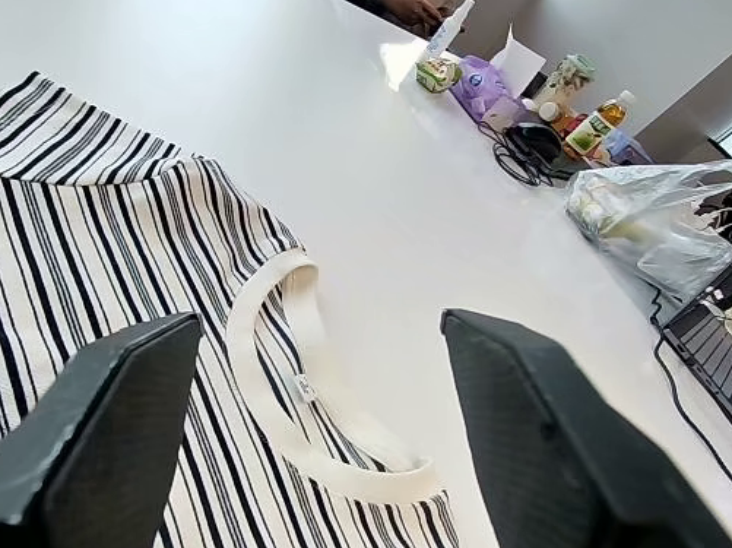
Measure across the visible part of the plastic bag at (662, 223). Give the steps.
Actual span ≈ 19.3 cm
Endpoints: (659, 166), (666, 291)
Span in the image = √((666 − 659)² + (291 − 166)²) = 125 px
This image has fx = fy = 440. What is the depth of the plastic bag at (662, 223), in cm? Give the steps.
Distance = focal length × actual span / span in the image = 440 × 19.3 / 125 = 67.9 cm
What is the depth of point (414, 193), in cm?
47.2
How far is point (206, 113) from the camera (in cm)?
35.9
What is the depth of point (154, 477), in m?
0.079
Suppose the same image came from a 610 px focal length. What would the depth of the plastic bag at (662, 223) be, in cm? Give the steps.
Distance = focal length × actual span / span in the image = 610 × 19.3 / 125 = 94.2 cm
